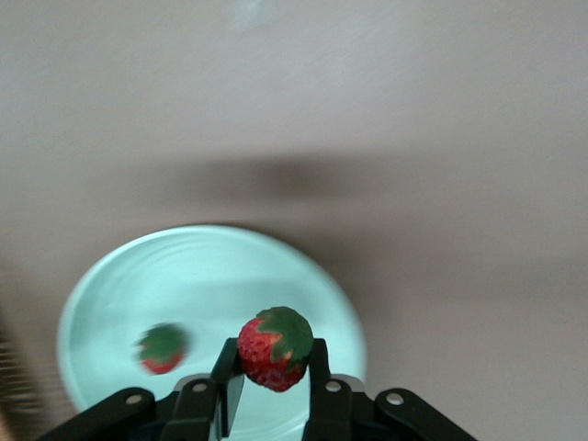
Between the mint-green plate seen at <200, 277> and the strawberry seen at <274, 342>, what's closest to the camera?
Closer: the strawberry
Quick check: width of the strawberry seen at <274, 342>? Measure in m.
Probably around 0.03 metres.
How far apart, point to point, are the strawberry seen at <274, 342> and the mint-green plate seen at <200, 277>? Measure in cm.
About 12 centimetres.
